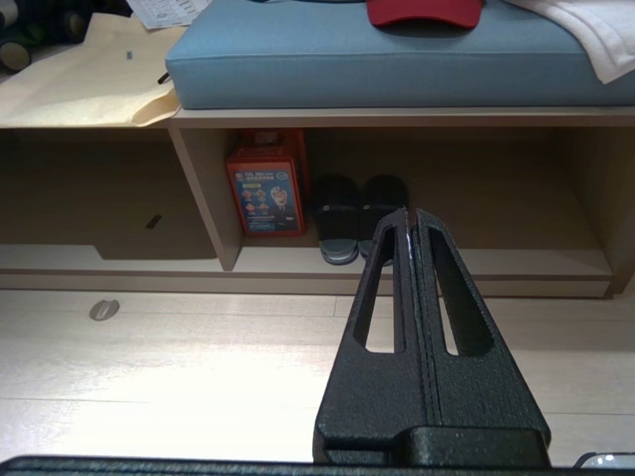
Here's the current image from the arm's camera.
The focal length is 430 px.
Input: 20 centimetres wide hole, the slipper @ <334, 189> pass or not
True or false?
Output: true
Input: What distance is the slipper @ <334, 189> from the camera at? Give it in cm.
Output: 101.7
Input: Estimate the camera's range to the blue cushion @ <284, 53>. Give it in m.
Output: 0.611
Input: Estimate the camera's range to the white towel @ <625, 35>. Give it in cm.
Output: 58.1
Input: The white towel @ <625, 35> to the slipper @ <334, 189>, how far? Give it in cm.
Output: 63.4
